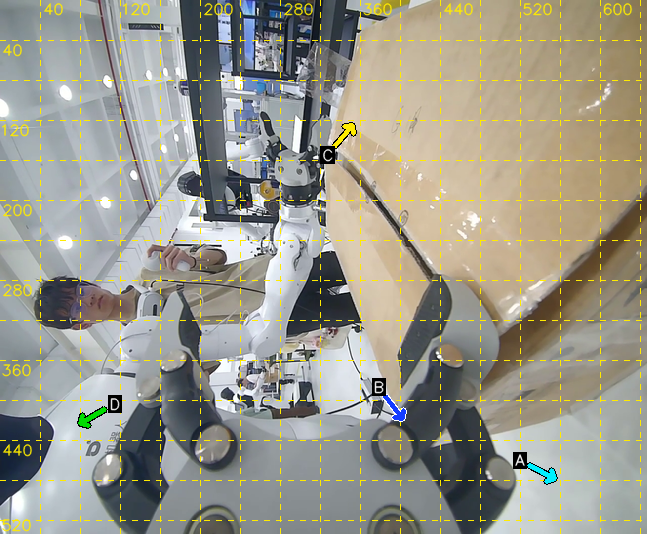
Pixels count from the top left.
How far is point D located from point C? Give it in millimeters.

528 millimetres

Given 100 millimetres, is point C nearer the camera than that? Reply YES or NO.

NO

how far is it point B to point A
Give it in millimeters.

287 millimetres

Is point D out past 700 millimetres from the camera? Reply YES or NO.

NO

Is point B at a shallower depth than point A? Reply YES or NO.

YES

